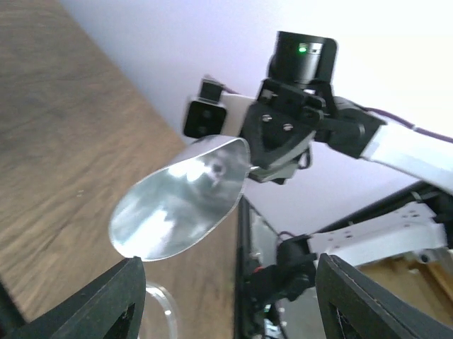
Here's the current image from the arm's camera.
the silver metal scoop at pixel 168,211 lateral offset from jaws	left: 3.5 centimeters
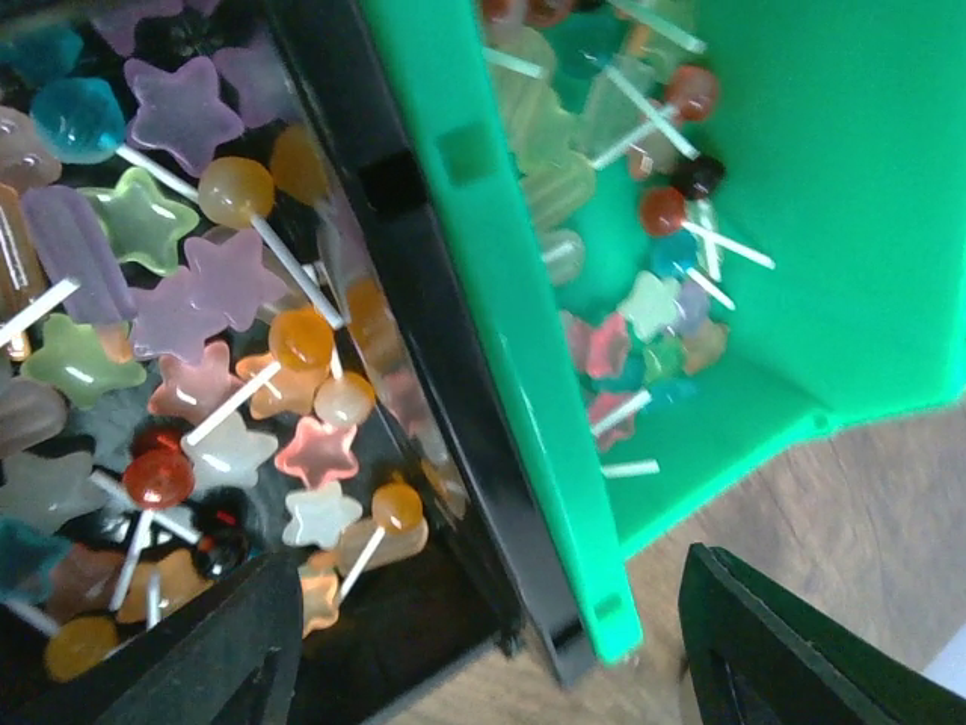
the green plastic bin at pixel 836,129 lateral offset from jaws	right: 8.4 centimeters
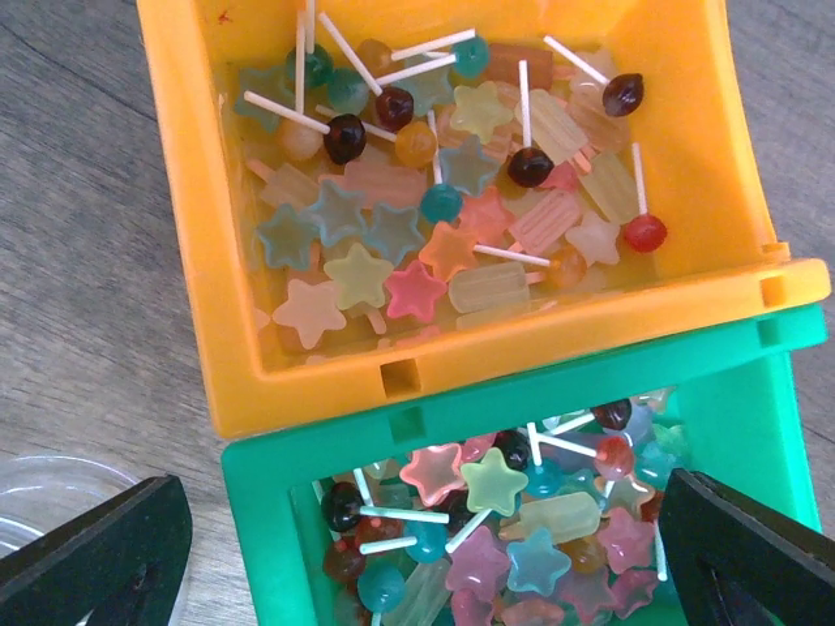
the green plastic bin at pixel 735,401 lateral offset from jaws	right: 10.7 centimeters
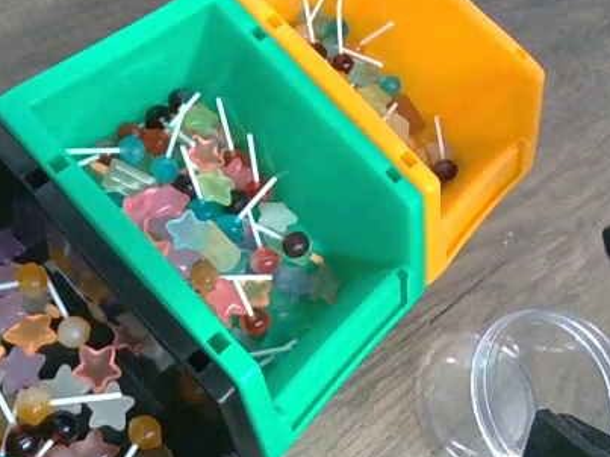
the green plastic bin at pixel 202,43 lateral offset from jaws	left: 2.3 centimeters
